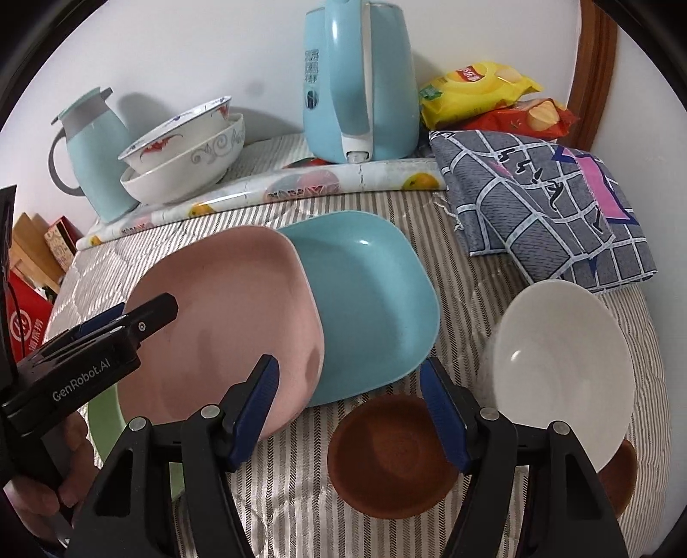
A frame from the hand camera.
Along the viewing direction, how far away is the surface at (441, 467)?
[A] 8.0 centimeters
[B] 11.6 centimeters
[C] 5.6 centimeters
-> B
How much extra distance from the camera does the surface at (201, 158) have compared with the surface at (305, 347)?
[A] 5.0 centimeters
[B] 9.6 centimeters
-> B
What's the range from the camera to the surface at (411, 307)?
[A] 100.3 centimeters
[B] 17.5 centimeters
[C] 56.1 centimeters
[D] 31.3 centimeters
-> B
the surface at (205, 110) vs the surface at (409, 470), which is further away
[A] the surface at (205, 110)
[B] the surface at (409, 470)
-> A
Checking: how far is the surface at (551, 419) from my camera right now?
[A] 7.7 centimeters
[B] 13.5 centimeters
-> B
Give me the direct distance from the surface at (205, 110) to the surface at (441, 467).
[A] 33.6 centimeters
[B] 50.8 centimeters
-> B
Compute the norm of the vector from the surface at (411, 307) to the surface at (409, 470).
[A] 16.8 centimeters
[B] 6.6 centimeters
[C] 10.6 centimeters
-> C
